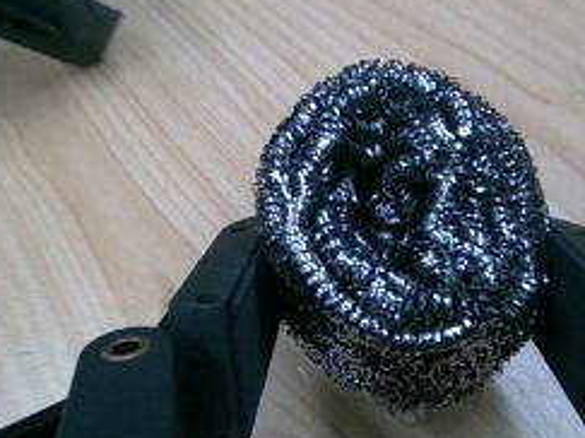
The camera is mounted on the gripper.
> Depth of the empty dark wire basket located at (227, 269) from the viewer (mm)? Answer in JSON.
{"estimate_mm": null}
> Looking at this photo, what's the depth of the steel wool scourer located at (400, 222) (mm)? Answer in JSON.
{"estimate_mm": 78}
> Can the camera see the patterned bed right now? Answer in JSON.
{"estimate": false}
